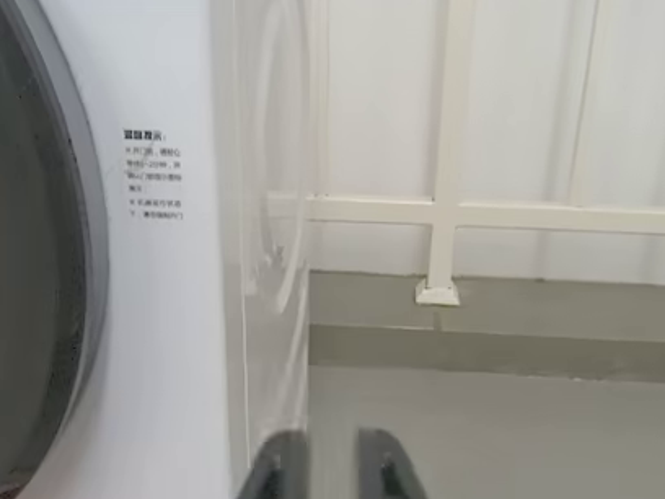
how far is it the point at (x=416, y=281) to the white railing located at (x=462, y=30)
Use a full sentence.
As the crow flies, the point at (x=416, y=281) to the white railing located at (x=462, y=30) is 0.46 m.

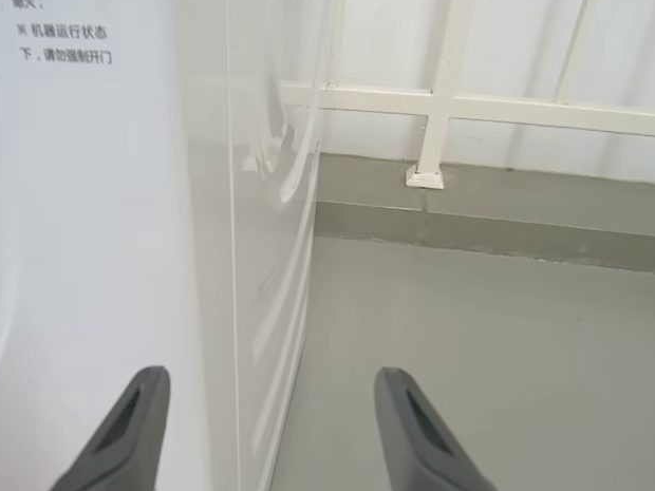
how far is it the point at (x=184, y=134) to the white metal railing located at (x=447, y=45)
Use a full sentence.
As the crow flies, the point at (x=184, y=134) to the white metal railing located at (x=447, y=45) is 0.96 m.

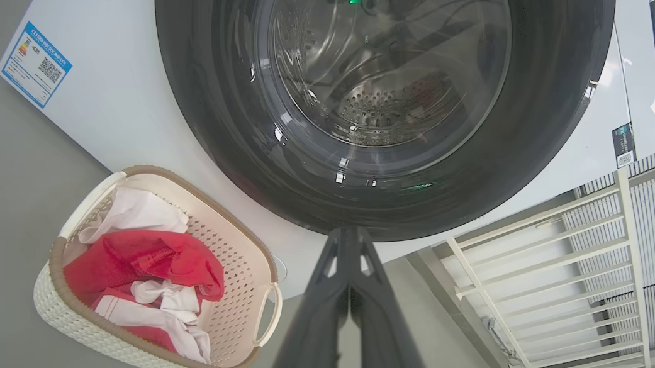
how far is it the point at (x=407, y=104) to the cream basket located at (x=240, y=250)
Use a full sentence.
As the crow flies, the point at (x=407, y=104) to the cream basket located at (x=240, y=250) is 0.39 m.

